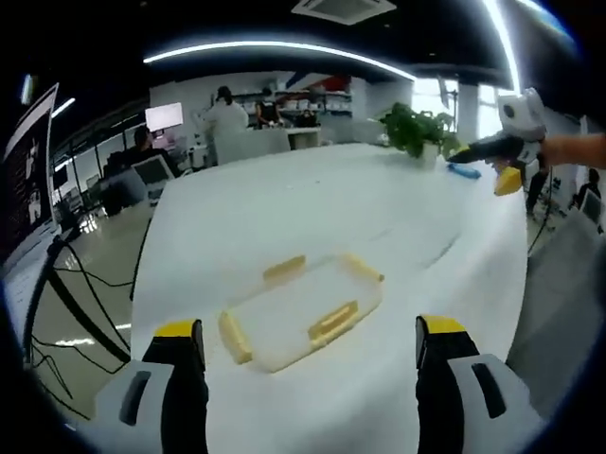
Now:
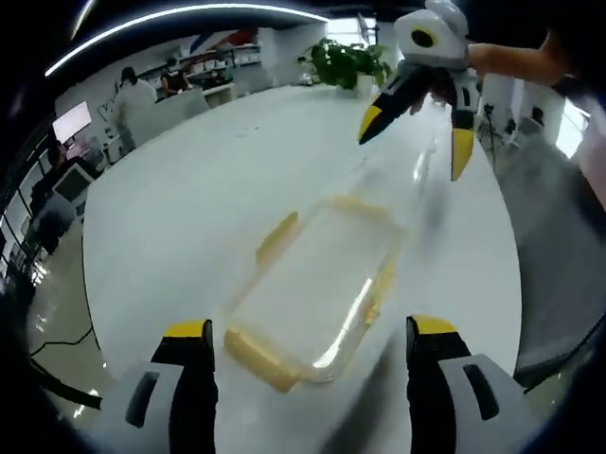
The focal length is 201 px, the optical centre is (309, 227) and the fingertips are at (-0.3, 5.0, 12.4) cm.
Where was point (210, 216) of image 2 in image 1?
[250, 239]
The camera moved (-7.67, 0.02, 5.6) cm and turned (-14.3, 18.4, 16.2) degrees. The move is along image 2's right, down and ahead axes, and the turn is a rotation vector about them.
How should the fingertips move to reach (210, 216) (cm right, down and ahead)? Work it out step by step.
In image 1: (250, 239)
Lens distortion: too large to triangulate
Depth ≈ 24.2 cm
Right of the camera ≈ -13.0 cm
Down from the camera ≈ -1.5 cm
From the fingertips = (right, down, depth) − fingertips = (-13.0, -1.5, 24.2) − (-0.3, 5.0, 12.4) = (-12.7, -6.5, 11.8) cm
Between the fingers? no
